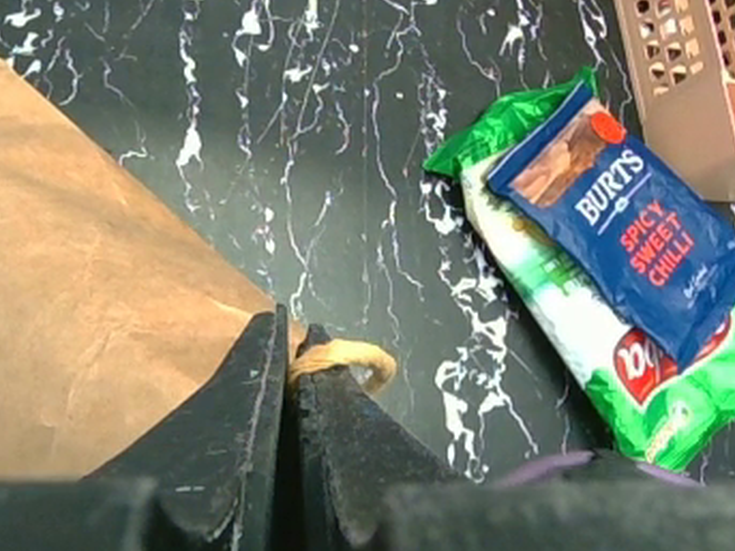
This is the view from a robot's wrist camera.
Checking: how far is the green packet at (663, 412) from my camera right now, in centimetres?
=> Maybe 58.6 centimetres.
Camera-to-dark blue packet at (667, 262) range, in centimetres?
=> Depth: 61.8 centimetres.
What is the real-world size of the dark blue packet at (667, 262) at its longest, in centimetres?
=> close to 19.9 centimetres
